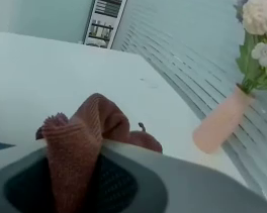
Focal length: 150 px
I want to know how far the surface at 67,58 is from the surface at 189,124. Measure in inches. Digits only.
13.9
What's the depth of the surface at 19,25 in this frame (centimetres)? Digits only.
119.4
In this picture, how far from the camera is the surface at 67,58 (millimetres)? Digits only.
379
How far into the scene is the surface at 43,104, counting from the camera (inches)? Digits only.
9.1
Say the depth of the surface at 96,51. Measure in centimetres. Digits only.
48.8
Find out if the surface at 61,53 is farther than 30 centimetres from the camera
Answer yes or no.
yes
